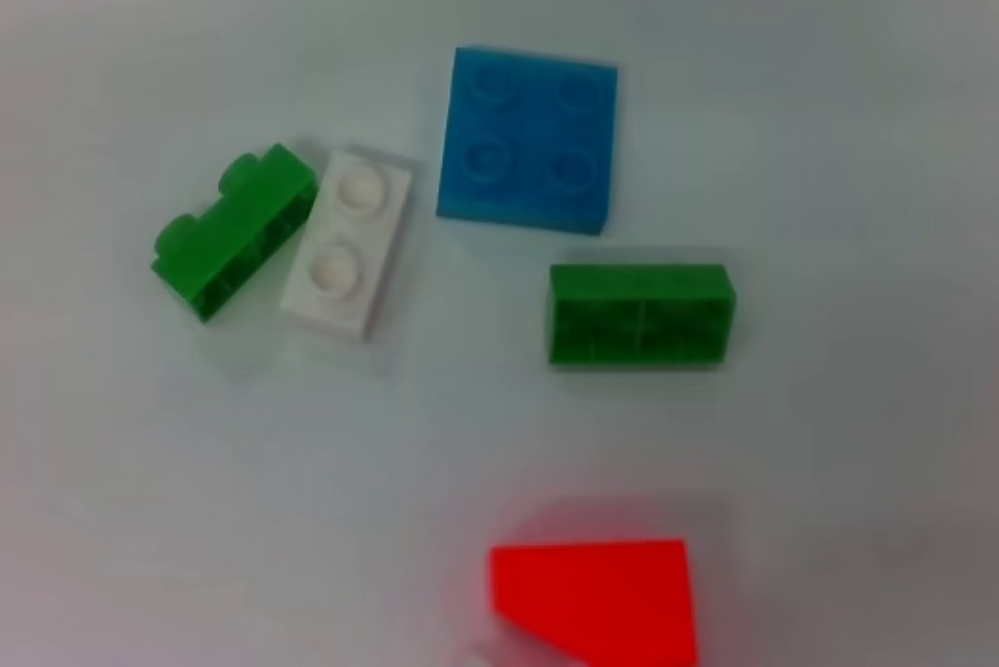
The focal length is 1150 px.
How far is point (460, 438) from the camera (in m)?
0.204
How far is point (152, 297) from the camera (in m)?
0.210
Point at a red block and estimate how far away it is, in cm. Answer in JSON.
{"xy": [597, 599], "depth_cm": 18.3}
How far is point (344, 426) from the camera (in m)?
0.203
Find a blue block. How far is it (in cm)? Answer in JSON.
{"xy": [530, 135], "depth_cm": 21.4}
